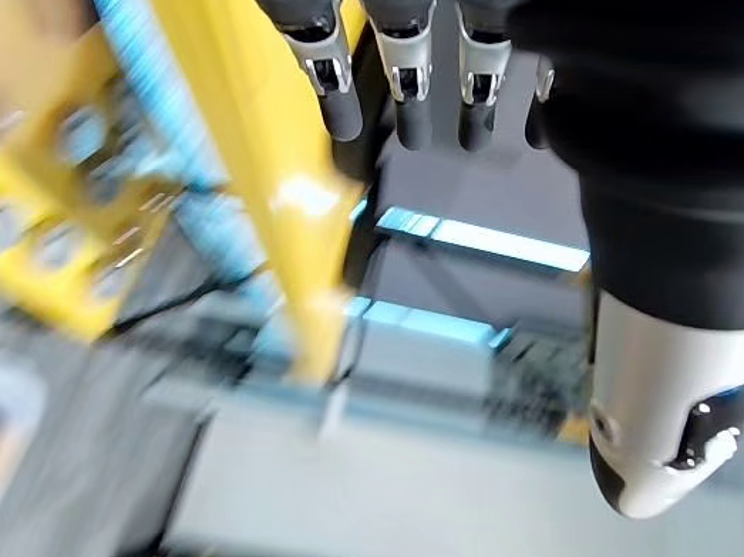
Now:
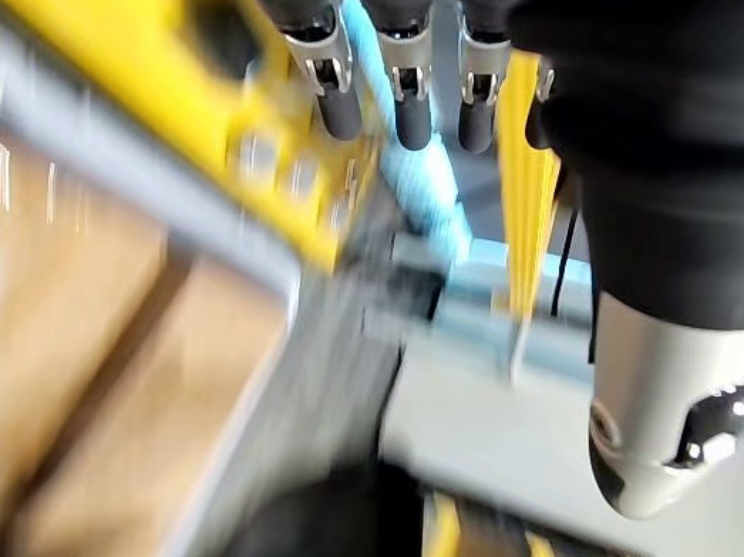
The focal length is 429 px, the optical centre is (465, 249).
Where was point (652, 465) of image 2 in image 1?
on the gripper
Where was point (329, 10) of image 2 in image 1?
on the gripper
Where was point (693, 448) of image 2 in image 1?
on the gripper
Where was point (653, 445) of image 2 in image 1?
on the gripper
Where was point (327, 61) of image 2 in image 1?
on the gripper
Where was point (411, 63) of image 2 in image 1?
on the gripper
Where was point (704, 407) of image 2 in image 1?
on the gripper
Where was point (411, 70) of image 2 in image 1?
on the gripper
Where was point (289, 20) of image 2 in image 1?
on the gripper
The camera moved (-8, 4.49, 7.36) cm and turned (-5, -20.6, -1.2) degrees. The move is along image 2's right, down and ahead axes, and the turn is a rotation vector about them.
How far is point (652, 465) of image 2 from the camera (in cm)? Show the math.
Match in image 1: it moves with the camera, so can't triangulate
Estimated depth ≈ 8.7 cm
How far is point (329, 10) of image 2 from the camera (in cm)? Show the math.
Match in image 1: it moves with the camera, so can't triangulate
Estimated depth ≈ 9.3 cm
